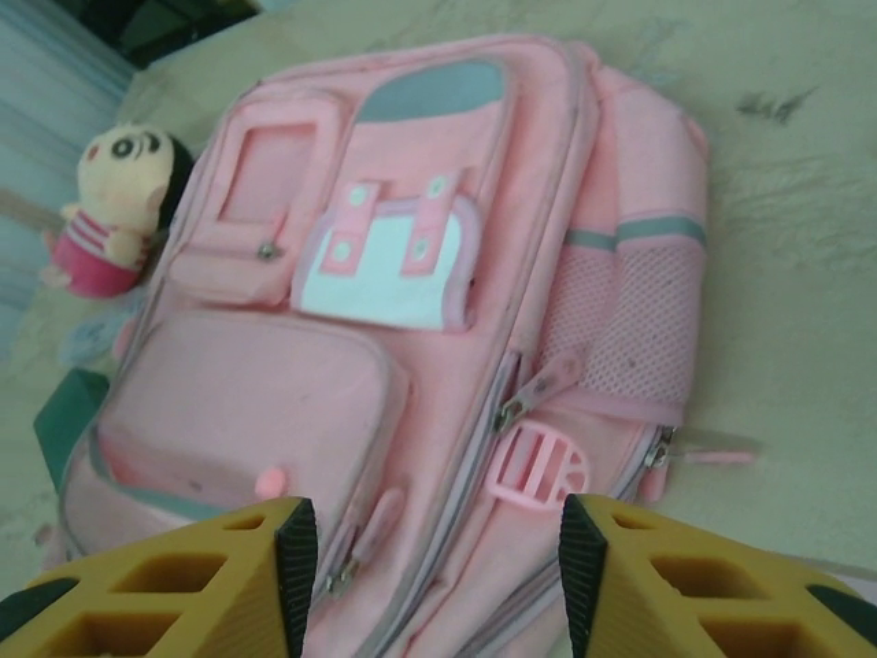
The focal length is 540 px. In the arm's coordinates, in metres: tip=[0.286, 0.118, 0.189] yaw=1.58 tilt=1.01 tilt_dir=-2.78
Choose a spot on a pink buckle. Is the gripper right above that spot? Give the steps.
Pink buckle: pixel (535, 468)
Spot straight below the gripper: (638, 562)
Gap right in the picture ~ -0.024 m
Gap up in the picture ~ 0.032 m
Picture right, in the arm's axes = (cos(yaw), sin(yaw)) = (cos(1.58), sin(1.58)) = (-0.009, 1.000)
Picture up, in the arm's axes = (-sin(yaw), cos(yaw)) = (-1.000, -0.009)
Move = gap right * picture right + gap up * picture up = -0.024 * (-0.009, 1.000) + 0.032 * (-1.000, -0.009) = (-0.032, -0.024) m
Target = tip + move = (0.286, 0.118) + (-0.032, -0.024) = (0.254, 0.094) m
Length of the move = sqrt((-0.032)**2 + (-0.024)**2) = 0.040 m
Lined up (within 0.02 m)? 0.040 >= 0.02, so no
